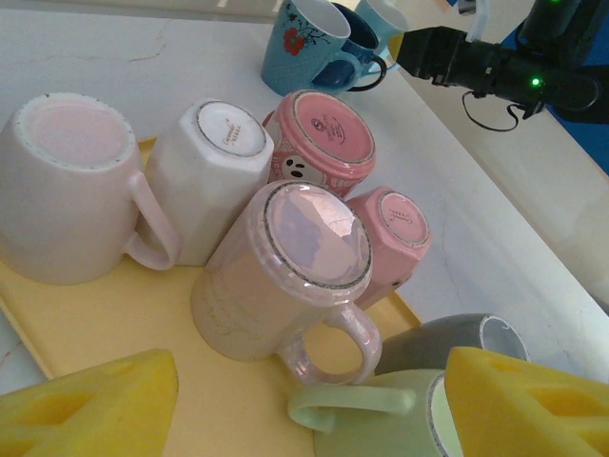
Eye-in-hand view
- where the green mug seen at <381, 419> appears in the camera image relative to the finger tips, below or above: below
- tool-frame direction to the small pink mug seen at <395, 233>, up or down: down
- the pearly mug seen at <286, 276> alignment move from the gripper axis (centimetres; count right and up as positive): -1.1, -3.3
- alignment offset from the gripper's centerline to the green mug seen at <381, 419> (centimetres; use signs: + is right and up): 4.3, -12.5
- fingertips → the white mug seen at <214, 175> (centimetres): 15.2
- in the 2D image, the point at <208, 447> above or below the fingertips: below
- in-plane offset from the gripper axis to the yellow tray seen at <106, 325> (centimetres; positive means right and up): -13.1, -8.9
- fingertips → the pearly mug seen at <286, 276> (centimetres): 9.9
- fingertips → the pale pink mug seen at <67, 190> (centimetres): 15.6
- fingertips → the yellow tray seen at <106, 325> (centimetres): 19.8
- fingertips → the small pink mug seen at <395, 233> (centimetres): 18.0
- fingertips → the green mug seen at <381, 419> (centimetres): 15.5
